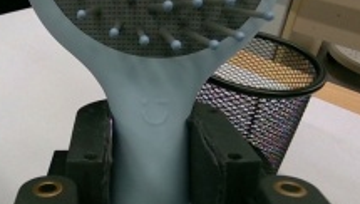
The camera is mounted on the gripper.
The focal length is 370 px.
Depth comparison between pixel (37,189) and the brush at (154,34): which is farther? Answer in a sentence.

Between pixel (37,189) and the brush at (154,34), the more distant from the lens is the brush at (154,34).

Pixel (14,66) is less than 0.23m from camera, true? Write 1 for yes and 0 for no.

0

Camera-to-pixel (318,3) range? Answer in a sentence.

The depth at pixel (318,3) is 1.403m.

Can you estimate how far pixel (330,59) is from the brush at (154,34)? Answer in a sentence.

The segment joining the brush at (154,34) and pixel (330,59) has a length of 2.120m.

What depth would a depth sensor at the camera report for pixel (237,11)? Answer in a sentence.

In this image, the depth of pixel (237,11) is roughly 0.092m.

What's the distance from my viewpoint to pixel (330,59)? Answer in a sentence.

From the viewpoint of this photo, pixel (330,59) is 2.055m away.

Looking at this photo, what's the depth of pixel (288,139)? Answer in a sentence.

The camera's distance to pixel (288,139) comes out to 0.248m.

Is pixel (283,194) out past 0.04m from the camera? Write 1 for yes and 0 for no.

1

